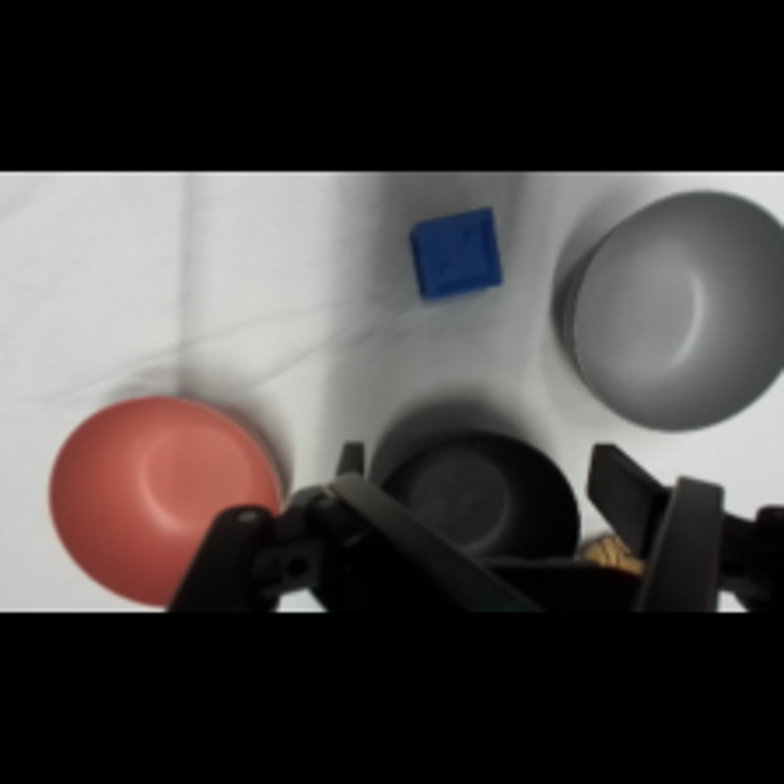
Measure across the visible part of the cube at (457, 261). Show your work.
Physical span: about 5.5 cm
Edges: (448, 215), (463, 290)
Span in the image = sqrt((463 - 448)^2 + (290 - 215)^2) = 76 px
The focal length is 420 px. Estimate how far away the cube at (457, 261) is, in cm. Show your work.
Distance from the camera = focal length * physical span / span in the image = 420 * 5.5 / 76 = 30.4 cm
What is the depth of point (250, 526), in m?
0.10
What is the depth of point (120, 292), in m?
0.35
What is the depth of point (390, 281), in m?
0.36
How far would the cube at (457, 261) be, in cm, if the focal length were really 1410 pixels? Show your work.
Distance from the camera = focal length * physical span / span in the image = 1410 * 5.5 / 76 = 102.0 cm
